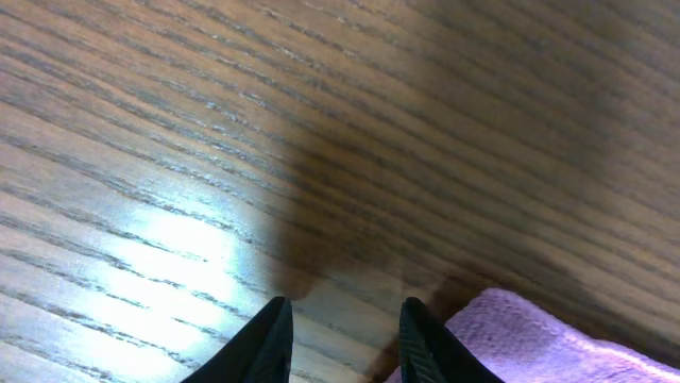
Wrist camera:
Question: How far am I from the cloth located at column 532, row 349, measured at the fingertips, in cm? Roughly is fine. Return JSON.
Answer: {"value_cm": 6}

